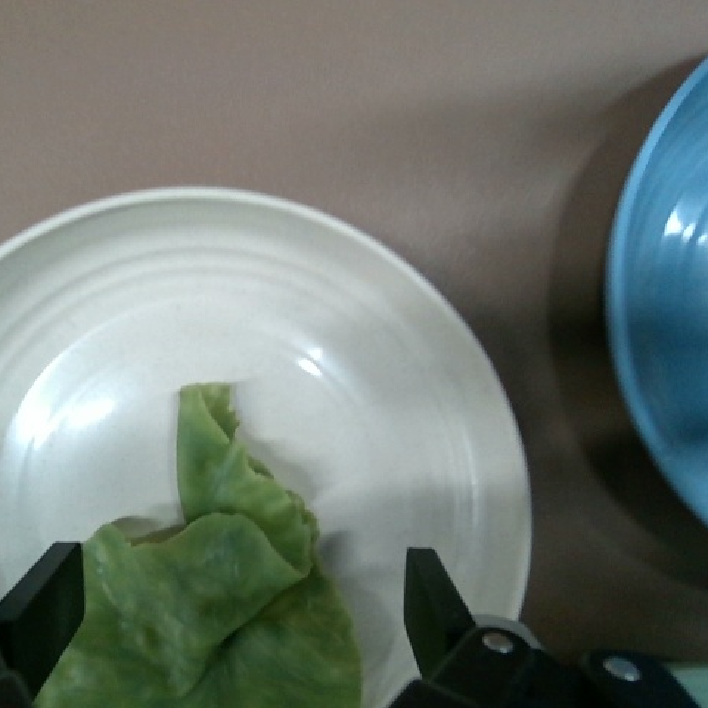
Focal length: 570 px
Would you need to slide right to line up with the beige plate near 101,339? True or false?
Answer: False
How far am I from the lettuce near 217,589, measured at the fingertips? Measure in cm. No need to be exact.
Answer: 1 centimetre
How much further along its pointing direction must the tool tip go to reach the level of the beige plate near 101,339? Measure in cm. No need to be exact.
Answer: 2 centimetres
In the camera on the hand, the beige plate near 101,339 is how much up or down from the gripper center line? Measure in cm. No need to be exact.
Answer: Up 7 centimetres
